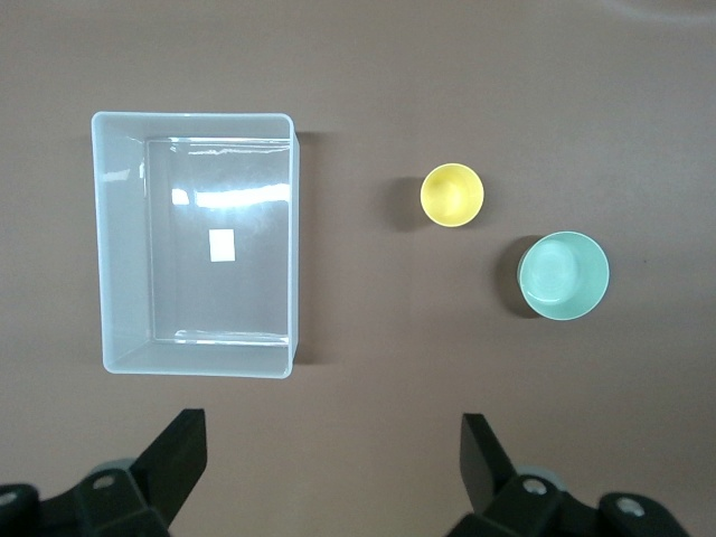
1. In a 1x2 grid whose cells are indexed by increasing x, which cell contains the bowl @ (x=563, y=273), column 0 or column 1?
column 1
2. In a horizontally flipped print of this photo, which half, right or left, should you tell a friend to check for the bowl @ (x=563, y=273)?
left
